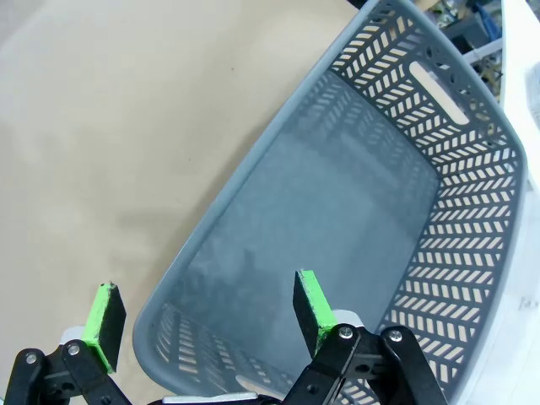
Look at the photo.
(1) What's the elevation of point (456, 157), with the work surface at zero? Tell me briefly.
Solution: Its height is 4.3 centimetres.
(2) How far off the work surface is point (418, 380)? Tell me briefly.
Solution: It's 18.8 centimetres up.
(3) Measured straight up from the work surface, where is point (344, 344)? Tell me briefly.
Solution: It's 16.6 centimetres up.
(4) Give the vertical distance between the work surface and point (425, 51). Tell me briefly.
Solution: It's 9.9 centimetres up.
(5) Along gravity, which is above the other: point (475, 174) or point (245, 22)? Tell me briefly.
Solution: It's point (475, 174).
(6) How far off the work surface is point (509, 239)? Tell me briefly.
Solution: Its height is 11.9 centimetres.
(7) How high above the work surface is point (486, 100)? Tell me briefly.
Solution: Its height is 11.8 centimetres.
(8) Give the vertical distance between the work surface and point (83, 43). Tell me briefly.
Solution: It's 0.0 centimetres up.
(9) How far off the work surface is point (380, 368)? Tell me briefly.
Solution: Its height is 17.0 centimetres.
